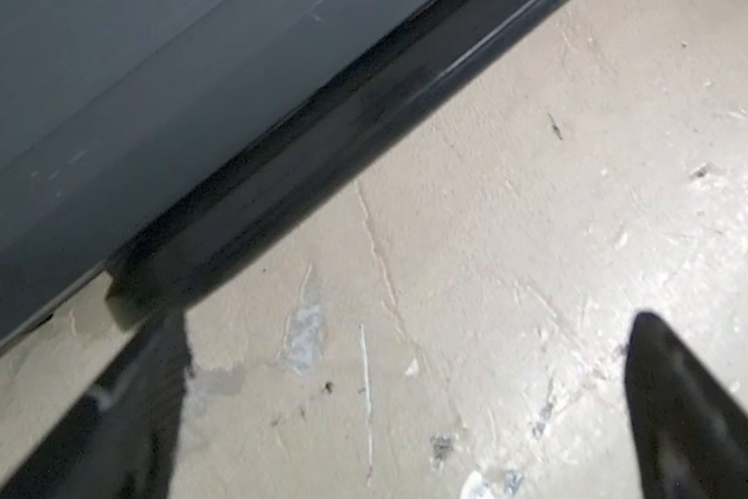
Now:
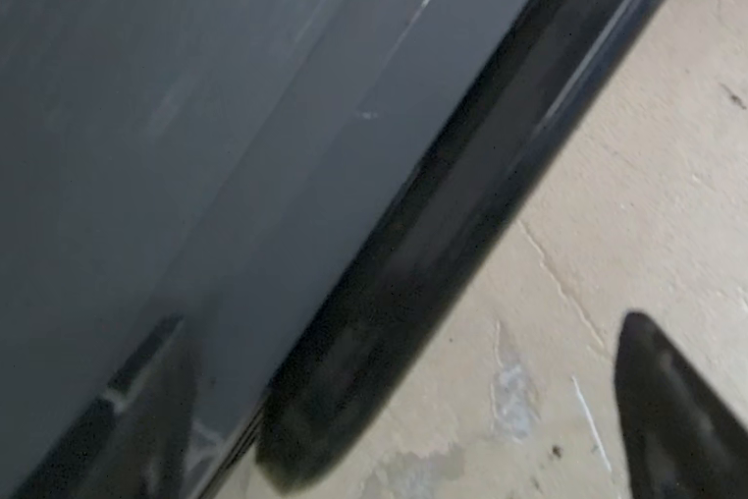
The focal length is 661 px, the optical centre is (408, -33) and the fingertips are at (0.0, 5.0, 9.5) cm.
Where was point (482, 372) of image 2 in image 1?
[284, 305]
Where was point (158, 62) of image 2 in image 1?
out of view
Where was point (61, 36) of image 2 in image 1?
out of view
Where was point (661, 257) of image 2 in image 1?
[462, 241]
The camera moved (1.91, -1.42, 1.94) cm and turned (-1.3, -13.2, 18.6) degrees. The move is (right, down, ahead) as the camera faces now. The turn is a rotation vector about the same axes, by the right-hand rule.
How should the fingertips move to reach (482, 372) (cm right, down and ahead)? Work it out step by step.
Match in image 1: (284, 305)
Lens distortion: small
With the camera's turn undone = (284, 305) rotated by (1.3, 13.2, -18.6) degrees = (546, 284)
Shift in y = 284 - 372 = -88 px
Pixels from centre = 284 - (-33) = 317 px
Depth = (focal length · move down - pixels from centre · move ahead) / shift = (661 · (-1.42) - 317 · 1.94) / (-88) = (-938.62 - 614.98) / (-88) = -1553.6 / (-88) = 17.7 cm
Right of the camera ≈ 2.0 cm
Down from the camera ≈ 10.2 cm
Offset = (right, down, depth) - fingertips = (2.0, 10.2, 17.7) - (0.0, 5.0, 9.5) = (2.0, 5.2, 8.2) cm
Would the fingertips close on that exact spot? no
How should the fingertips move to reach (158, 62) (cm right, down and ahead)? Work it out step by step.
Match in image 1: out of view, so can't triangulate
Depth by eye ≈ 10.3 cm
Right of the camera = (x - centre x) · depth / focal length = (158 - 408) · 10.3 / 661 = -3.9 cm
Down from the camera = (y - centre y) · depth / focal length = (62 - (-33)) · 10.3 / 661 = 1.5 cm
Offset = (right, down, depth) - fingertips = (-3.9, 1.5, 10.3) - (0.0, 5.0, 9.5) = (-3.9, -3.5, 0.8) cm
Would the fingertips close on that exact spot? no
